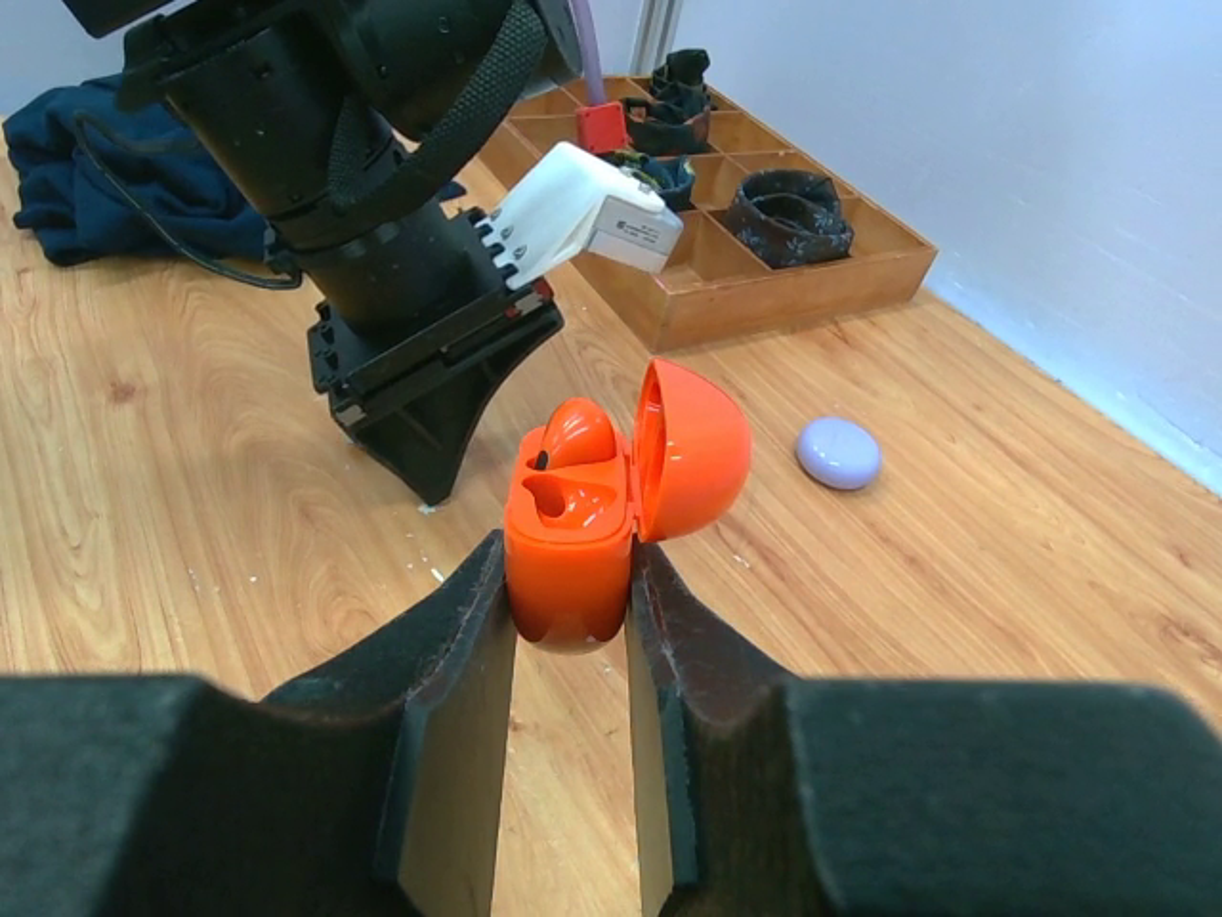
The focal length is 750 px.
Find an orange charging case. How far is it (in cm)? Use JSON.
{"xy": [604, 488], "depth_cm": 12.4}
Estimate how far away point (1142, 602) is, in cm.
41.6
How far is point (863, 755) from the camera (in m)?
0.032
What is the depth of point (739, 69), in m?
0.776
